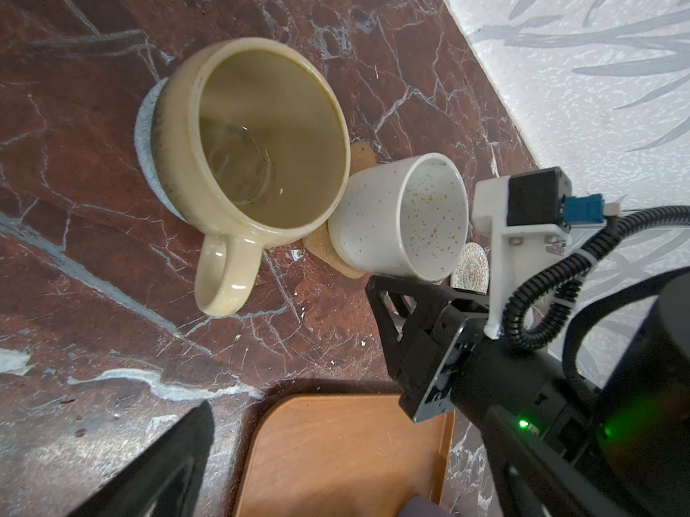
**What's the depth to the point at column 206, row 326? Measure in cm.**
21.6 centimetres from the camera.

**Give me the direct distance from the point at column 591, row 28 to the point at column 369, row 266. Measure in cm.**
~46.4 centimetres

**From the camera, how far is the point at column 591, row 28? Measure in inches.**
It's 15.4 inches away.

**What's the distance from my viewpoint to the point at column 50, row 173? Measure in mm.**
I'd say 161 millimetres.

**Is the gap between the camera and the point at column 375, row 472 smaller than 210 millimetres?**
no

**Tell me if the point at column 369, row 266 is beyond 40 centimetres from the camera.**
no

